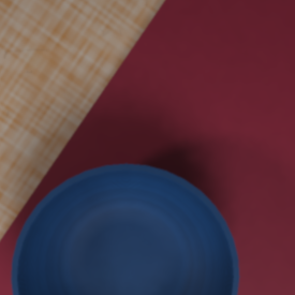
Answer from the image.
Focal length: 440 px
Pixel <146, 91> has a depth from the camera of 24.6 cm.
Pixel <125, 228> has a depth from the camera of 24.1 cm.
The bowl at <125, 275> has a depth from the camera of 24.1 cm.
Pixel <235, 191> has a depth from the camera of 24.9 cm.
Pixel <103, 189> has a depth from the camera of 22.9 cm.
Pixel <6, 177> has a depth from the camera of 24.4 cm.
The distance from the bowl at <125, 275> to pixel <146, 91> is 10.4 cm.
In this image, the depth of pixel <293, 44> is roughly 25.1 cm.
